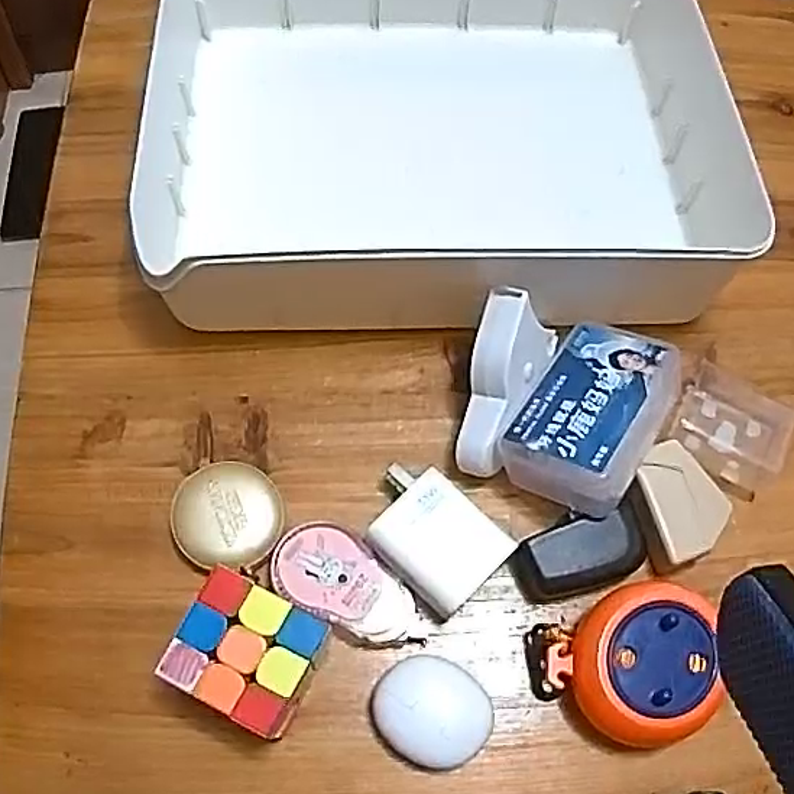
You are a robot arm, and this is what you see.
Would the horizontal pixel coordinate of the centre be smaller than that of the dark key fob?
yes

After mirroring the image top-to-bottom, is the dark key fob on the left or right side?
right

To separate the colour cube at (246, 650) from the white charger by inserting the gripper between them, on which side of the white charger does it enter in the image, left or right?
left

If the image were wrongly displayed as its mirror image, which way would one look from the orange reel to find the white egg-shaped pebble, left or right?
right

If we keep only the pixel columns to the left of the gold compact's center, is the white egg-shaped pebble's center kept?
no

